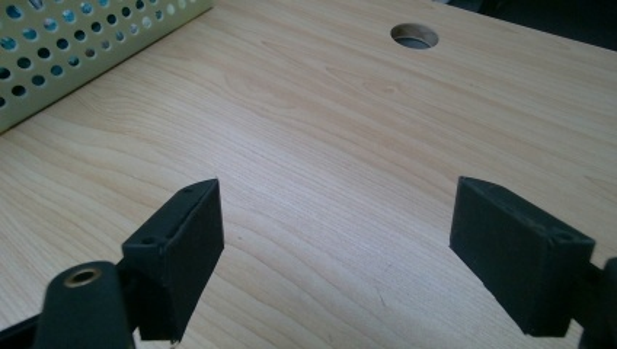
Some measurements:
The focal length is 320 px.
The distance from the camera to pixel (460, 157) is 23.5 centimeters.
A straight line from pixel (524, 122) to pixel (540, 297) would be 24.0 centimeters long.
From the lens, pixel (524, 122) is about 25.7 centimeters away.
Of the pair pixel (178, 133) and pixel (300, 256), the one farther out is pixel (178, 133).
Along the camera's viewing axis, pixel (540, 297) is 6.7 centimeters out.
